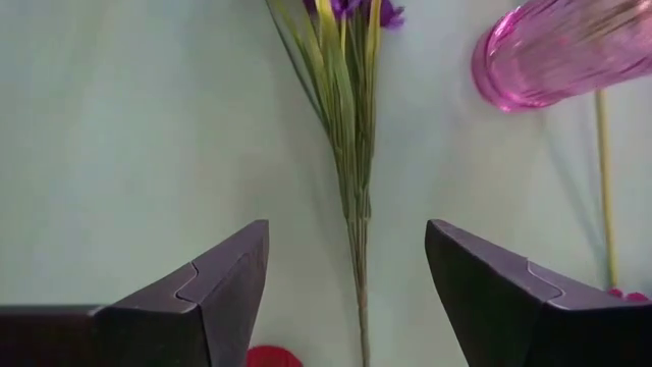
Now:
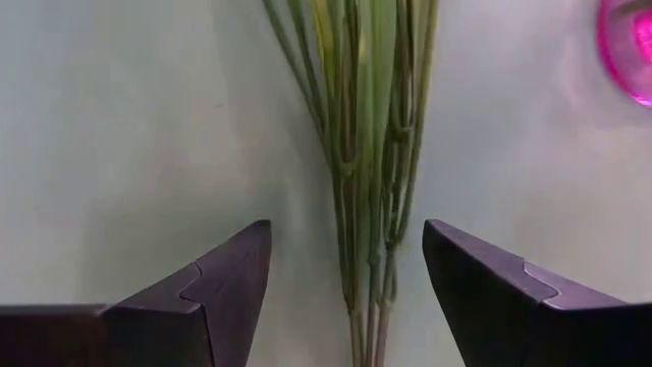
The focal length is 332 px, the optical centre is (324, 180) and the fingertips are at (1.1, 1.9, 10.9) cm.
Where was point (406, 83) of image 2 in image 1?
[364, 102]
